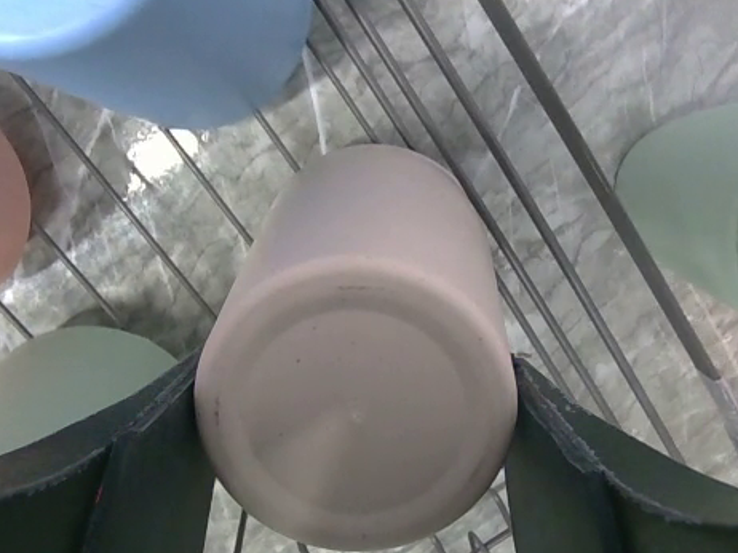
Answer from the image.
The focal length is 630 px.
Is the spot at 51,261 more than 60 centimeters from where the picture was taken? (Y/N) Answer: N
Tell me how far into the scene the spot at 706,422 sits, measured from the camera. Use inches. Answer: 12.1 inches
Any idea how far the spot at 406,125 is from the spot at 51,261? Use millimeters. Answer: 155 millimeters
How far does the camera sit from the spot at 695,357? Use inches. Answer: 6.6 inches
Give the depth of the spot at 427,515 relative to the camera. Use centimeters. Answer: 11.9 centimeters
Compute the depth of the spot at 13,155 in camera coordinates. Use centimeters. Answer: 22.3 centimeters
